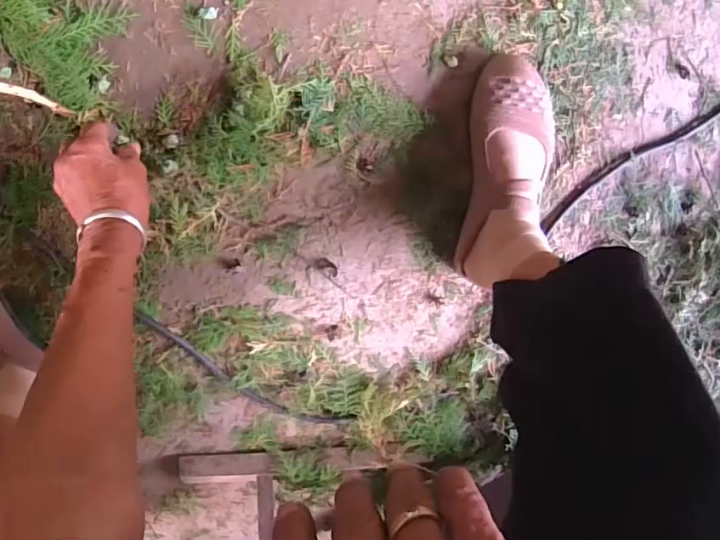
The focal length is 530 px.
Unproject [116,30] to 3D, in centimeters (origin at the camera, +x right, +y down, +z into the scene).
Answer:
(-20.6, -22.3, 40.1)

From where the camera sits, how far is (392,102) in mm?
482

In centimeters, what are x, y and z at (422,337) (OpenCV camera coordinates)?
(7.3, 7.5, 59.5)

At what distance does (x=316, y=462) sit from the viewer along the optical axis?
1.983 feet

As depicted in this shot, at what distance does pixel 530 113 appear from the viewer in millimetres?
462

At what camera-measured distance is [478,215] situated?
0.49 meters

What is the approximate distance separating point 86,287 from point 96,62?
8.87 inches

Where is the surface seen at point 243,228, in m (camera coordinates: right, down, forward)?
(-0.113, -0.041, 0.500)

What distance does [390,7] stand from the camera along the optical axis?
1.471ft

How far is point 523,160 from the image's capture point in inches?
18.40

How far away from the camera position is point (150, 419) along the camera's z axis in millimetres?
562

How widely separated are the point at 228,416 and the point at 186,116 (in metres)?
0.34

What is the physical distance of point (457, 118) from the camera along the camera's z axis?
0.50 m

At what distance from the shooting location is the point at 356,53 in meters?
0.46
